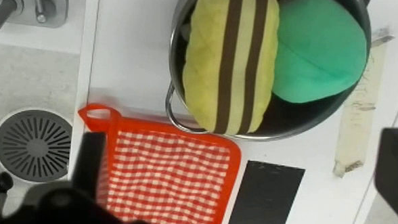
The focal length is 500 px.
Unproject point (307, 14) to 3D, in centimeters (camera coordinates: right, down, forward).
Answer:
(6.3, -5.7, 29.5)

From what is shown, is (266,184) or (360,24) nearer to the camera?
(360,24)

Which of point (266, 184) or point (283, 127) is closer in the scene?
point (283, 127)

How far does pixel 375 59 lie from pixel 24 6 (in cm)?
50.4

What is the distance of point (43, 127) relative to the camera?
1.258 m

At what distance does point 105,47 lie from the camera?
1.138ft

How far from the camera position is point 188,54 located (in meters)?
0.287

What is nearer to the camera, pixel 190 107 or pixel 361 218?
pixel 190 107

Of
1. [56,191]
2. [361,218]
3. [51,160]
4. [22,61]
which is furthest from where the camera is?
[51,160]

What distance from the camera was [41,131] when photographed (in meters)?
1.263

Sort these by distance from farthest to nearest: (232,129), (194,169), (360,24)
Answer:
(194,169), (360,24), (232,129)

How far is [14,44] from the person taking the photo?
28.18 inches

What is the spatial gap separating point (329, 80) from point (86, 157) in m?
0.192

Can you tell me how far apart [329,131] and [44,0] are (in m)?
0.461

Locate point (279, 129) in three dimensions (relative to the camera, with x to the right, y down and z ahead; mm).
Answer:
(51, 11, 329)

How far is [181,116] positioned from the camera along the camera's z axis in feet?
1.221

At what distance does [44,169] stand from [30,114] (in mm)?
161

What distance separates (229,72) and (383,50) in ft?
0.497

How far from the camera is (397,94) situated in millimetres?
384

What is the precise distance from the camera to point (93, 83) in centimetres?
35.8

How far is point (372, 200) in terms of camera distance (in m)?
0.424

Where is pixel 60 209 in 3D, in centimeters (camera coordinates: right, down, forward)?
(-3.1, 2.2, 10.9)

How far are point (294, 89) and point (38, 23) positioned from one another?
1.665ft
